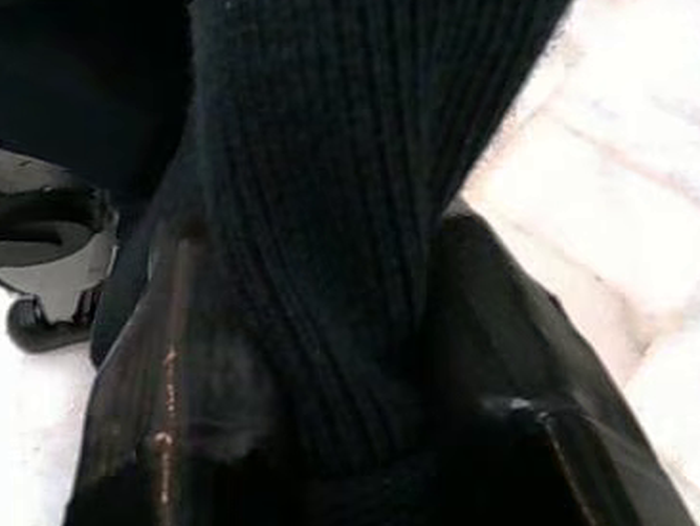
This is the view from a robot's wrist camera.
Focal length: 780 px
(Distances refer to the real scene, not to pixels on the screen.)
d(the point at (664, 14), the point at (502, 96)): 1012mm
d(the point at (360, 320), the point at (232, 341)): 12mm
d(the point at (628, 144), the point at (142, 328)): 913mm
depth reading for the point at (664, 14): 965mm
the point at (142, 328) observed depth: 62mm
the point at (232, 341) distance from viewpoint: 61mm
